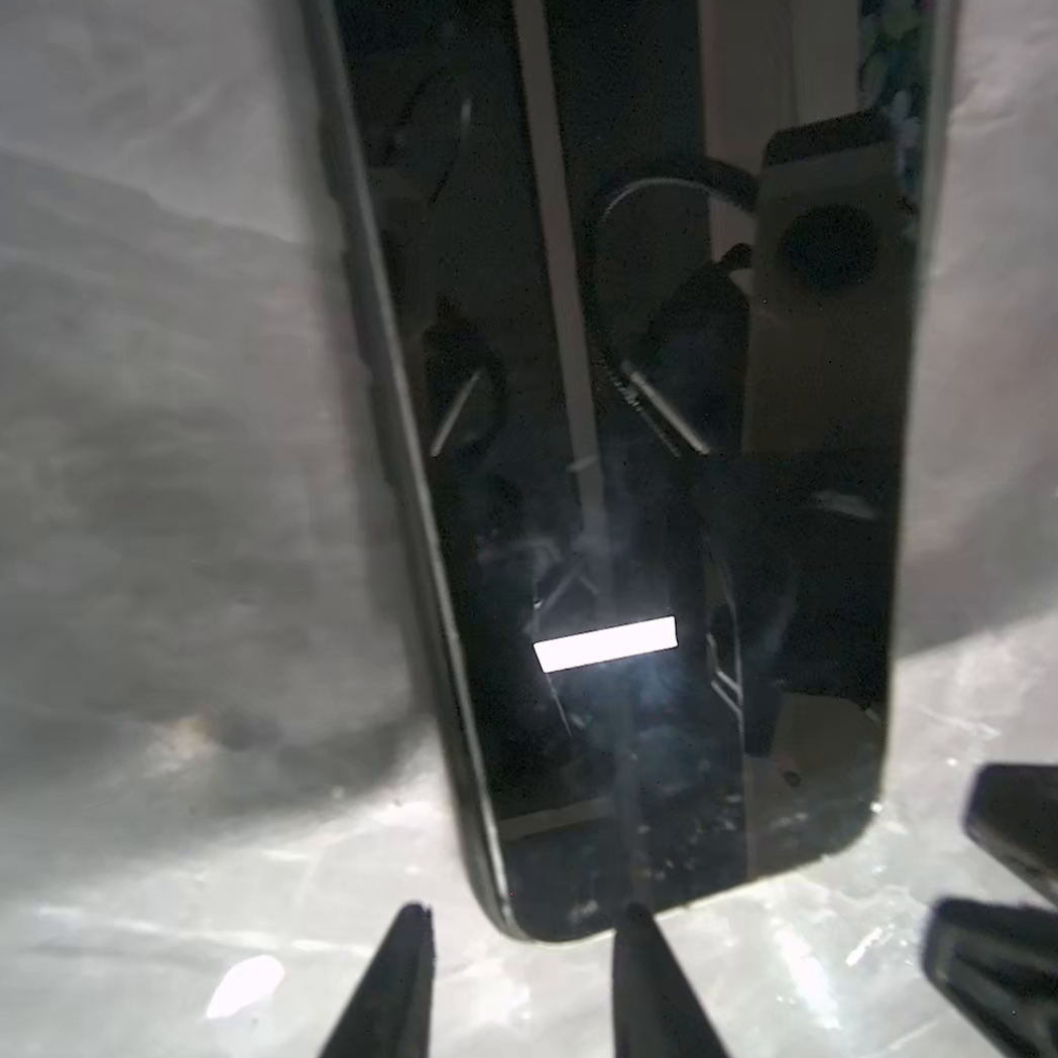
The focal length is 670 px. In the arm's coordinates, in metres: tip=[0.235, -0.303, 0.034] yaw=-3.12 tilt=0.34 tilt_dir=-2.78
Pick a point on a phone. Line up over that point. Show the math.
Phone: at (636, 317)
Where the gripper would land: (482, 844)
Gap right in the picture ≈ 0.024 m
Gap up in the picture ≈ 0.078 m
Picture right, in the arm's axes = (cos(yaw), sin(yaw)) = (cos(-3.12), sin(-3.12)) = (-1.000, -0.022)
Picture up, in the arm's axes = (-sin(yaw), cos(yaw)) = (0.022, -1.000)
Move = gap right × picture right + gap up × picture up = 0.024 × (-1.000, -0.022) + 0.078 × (0.022, -1.000) = (-0.022, -0.079) m
Goal = tip + move = (0.235, -0.303) + (-0.022, -0.079) = (0.213, -0.382) m
Distance to move = √((-0.022)² + (-0.079)²) = 0.082 m
Lined up before the move (within 0.02 m)? 0.082 ≥ 0.02, so no
